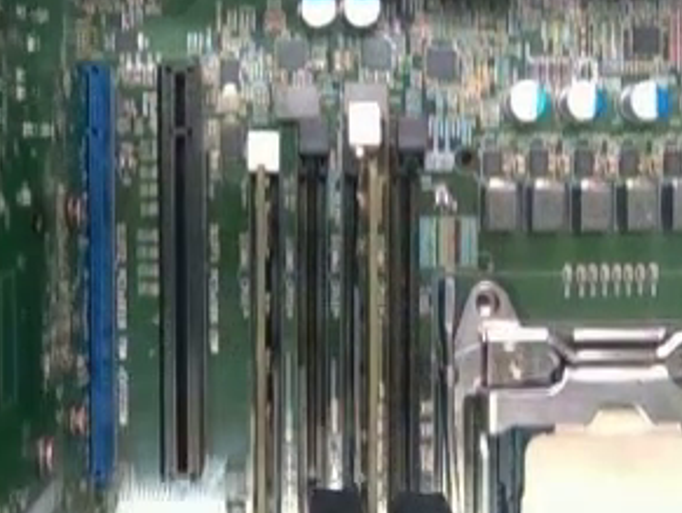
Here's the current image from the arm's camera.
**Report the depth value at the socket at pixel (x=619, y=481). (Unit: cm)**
20.9 cm

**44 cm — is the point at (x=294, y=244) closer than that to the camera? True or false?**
true

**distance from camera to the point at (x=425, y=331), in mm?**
211 mm

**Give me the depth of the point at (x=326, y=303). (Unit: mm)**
208 mm

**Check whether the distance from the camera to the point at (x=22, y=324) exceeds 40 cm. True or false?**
false

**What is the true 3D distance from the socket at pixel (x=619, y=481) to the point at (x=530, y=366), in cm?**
3.2 cm

